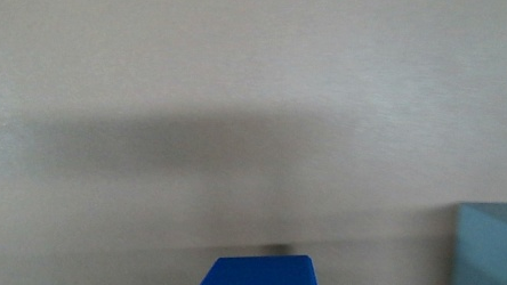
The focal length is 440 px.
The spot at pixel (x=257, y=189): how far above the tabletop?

0.000 m

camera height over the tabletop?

0.227 m

